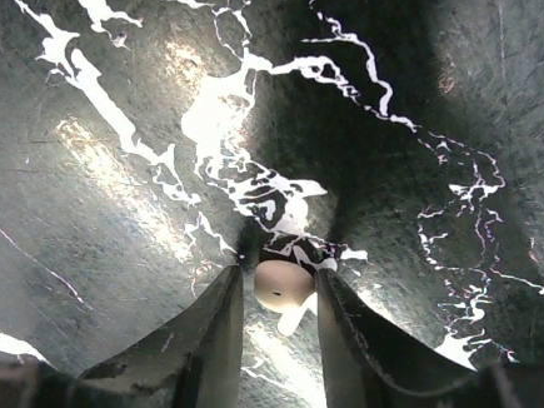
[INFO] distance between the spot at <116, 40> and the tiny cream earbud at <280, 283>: 81 millimetres
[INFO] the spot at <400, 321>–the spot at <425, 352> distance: 77 millimetres
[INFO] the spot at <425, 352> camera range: 82 millimetres
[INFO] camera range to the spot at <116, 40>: 117 millimetres
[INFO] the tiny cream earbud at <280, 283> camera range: 149 millimetres
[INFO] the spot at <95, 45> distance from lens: 119 millimetres
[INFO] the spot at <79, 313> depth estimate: 177 millimetres
